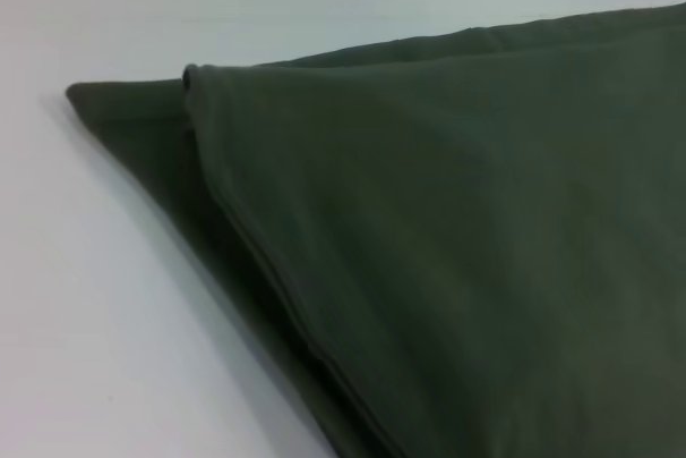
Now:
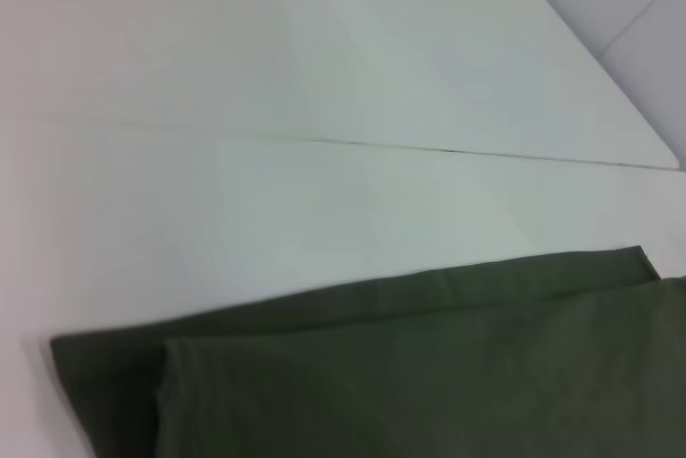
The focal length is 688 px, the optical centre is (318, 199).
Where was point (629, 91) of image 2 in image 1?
out of view
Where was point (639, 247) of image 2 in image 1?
out of view
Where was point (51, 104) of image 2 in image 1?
[3, 7]
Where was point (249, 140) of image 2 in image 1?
[267, 25]
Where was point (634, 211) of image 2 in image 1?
out of view
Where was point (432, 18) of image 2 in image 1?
out of view
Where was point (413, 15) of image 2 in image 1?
out of view
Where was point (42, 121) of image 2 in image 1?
out of view
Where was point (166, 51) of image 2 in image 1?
out of view
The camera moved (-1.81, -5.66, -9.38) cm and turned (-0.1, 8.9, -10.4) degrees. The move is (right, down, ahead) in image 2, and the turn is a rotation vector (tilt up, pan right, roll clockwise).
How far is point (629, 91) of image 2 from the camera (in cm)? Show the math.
Same point in image 1: out of view, so can't triangulate
Depth by eye ~ 91.3 cm
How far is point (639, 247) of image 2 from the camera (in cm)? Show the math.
Same point in image 1: out of view, so can't triangulate
Depth by eye ~ 60.7 cm
